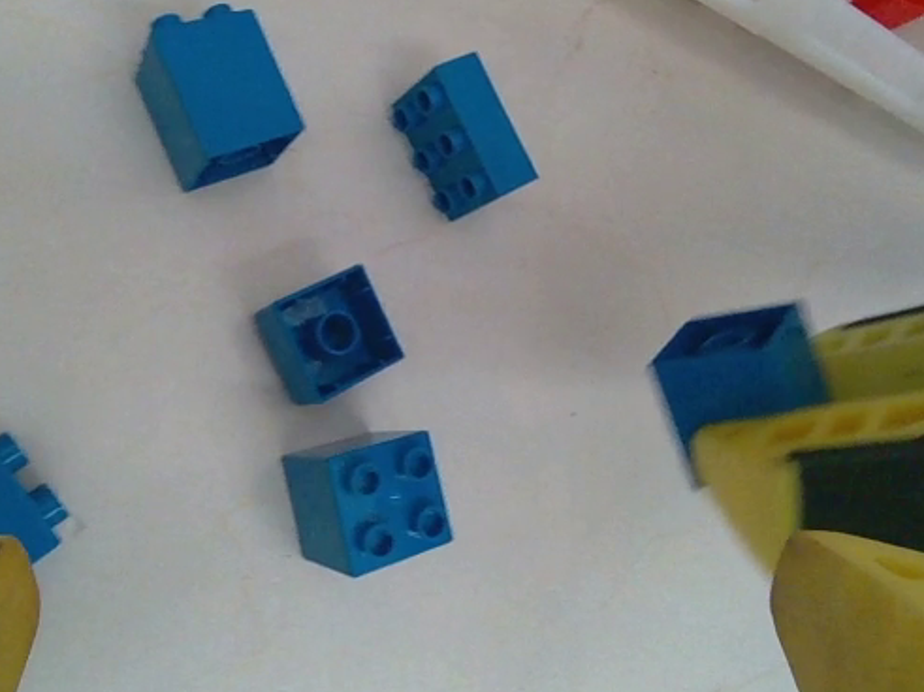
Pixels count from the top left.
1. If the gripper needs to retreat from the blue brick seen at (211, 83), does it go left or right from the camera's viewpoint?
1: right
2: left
1
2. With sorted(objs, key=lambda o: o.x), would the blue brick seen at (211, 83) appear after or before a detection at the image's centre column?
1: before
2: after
1
